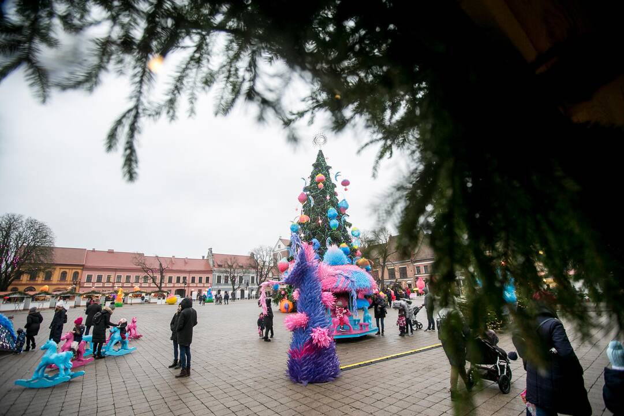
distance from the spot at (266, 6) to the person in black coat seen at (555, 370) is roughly 5.30 metres
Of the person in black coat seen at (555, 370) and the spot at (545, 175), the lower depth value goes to the spot at (545, 175).
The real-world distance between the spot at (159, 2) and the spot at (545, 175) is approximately 3.04 metres.
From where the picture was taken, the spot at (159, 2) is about 2.53 metres away.
